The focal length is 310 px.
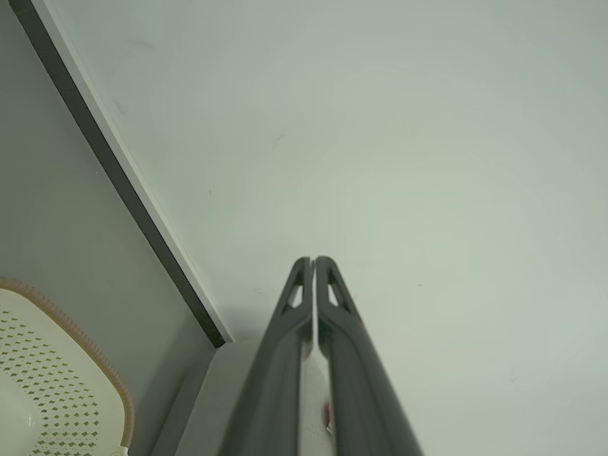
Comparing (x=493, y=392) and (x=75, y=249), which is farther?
(x=493, y=392)

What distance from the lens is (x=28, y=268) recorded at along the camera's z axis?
465 millimetres

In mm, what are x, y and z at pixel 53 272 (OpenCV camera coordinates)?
(-417, 73, 503)

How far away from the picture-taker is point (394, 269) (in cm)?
71.8

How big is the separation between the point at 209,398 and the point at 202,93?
590 millimetres

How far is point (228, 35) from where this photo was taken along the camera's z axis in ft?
1.676

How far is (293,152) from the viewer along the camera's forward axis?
0.599 meters

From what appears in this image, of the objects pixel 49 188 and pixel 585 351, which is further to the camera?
pixel 585 351

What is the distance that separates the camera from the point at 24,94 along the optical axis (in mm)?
509

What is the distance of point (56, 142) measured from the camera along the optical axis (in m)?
0.553

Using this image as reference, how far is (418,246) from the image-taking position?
68.2cm

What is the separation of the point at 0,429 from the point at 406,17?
820 millimetres

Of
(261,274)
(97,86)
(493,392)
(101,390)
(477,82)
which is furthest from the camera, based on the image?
(493,392)

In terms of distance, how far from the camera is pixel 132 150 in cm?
62.5

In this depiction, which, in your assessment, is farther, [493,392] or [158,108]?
[493,392]

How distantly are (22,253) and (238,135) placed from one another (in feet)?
1.304

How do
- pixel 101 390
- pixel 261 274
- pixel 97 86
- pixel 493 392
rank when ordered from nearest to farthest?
1. pixel 101 390
2. pixel 97 86
3. pixel 261 274
4. pixel 493 392

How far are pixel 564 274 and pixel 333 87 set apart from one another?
0.660 m

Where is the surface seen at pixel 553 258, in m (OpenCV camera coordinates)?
(0.550, 0.066, 0.664)

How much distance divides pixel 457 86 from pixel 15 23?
75.2cm

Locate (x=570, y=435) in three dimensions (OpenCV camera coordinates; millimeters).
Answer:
(953, 740, 1016)

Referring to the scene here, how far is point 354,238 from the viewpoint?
0.684 m

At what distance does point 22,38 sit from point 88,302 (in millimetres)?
472
